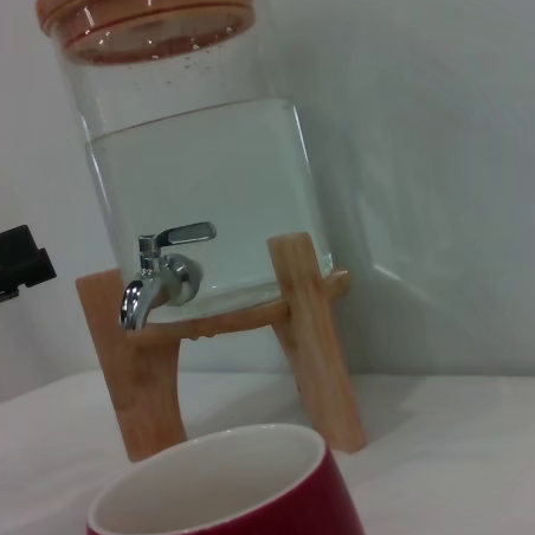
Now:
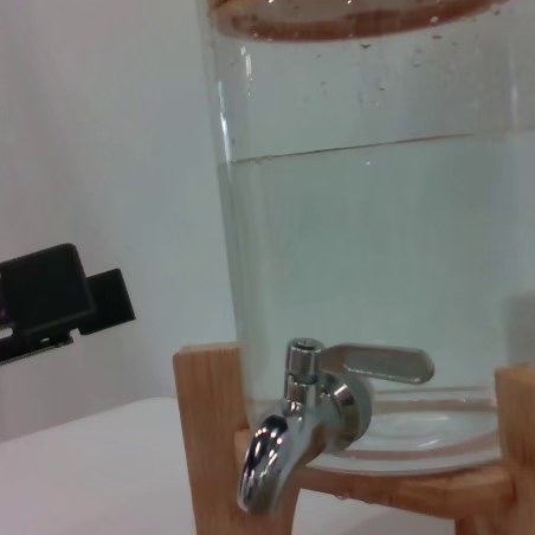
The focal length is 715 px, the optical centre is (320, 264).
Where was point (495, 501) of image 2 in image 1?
[277, 314]
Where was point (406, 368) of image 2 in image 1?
[200, 232]
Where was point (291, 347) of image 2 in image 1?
[140, 238]
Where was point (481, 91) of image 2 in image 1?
[238, 79]
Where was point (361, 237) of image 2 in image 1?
[178, 175]
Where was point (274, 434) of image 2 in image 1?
[134, 290]
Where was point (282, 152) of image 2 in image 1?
[121, 130]
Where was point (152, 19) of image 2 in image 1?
[31, 66]
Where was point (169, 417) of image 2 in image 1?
[93, 383]
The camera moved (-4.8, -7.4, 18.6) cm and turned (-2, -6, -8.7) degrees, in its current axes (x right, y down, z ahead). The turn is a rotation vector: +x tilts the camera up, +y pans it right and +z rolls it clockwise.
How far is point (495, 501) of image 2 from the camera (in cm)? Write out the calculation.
In image 1: (277, 314)
Lens distortion: small
Without the rotation = (277, 314) rotated by (2, 6, 8.7) degrees = (347, 288)
Shift in y = 288 − 501 = -213 px
Pixels from centre = 288 − 264 = 24 px
Depth = (focal length × move down − pixels from centre × move ahead) / shift = (715 × (-7.4) − 24 × 18.6) / (-213) = (-5291 − 446.4) / (-213) = -5737.4 / (-213) = 26.9 cm
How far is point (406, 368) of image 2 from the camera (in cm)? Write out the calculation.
In image 1: (200, 232)
Lens distortion: small
Without the rotation = (200, 232) rotated by (2, 6, 8.7) degrees = (283, 196)
Shift in y = 196 − 368 = -172 px
Pixels from centre = 196 − 264 = -68 px
Depth = (focal length × move down − pixels from centre × move ahead) / shift = (715 × (-7.4) − (-68) × 18.6) / (-172) = (-5291 − (-1264.8)) / (-172) = -4026.2 / (-172) = 23.4 cm
